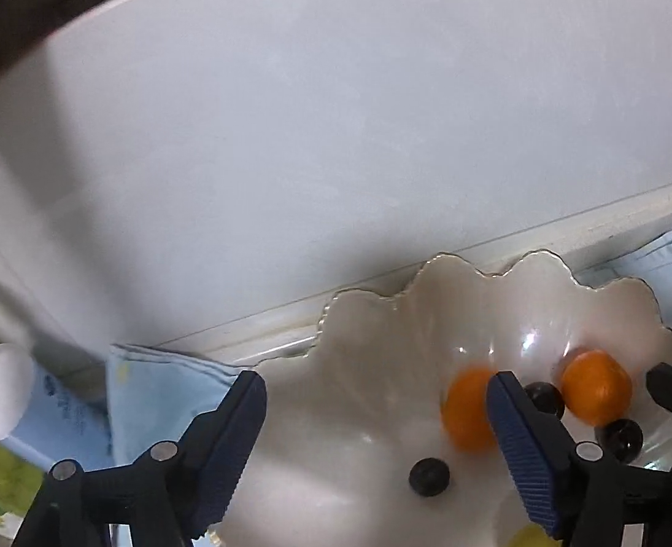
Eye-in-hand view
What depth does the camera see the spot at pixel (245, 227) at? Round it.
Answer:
The z-distance from the camera to the spot at pixel (245, 227) is 0.18 m.
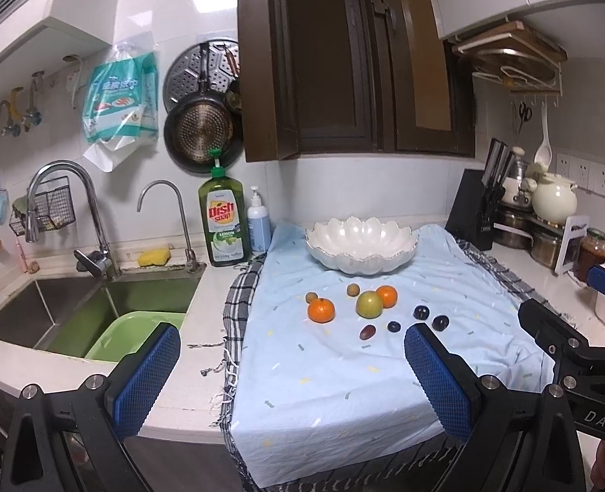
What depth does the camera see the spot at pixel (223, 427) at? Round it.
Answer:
The z-distance from the camera to the spot at pixel (223, 427) is 0.27 m.
